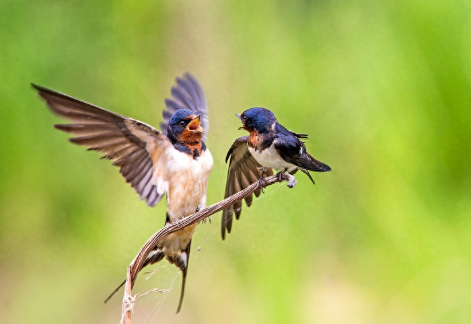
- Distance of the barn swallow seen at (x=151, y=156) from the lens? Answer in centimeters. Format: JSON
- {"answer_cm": 69.4}
